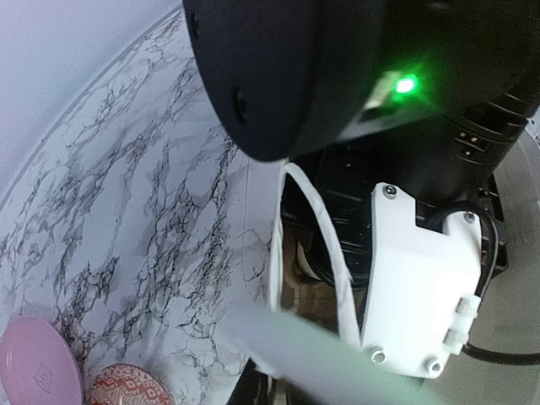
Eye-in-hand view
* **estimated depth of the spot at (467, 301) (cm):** 9
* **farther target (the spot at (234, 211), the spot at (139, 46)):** spot at (139, 46)
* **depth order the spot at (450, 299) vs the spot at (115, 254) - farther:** spot at (115, 254)
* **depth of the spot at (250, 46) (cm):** 4
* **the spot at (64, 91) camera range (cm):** 46
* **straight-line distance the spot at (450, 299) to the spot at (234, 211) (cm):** 33
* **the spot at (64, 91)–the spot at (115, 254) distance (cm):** 39
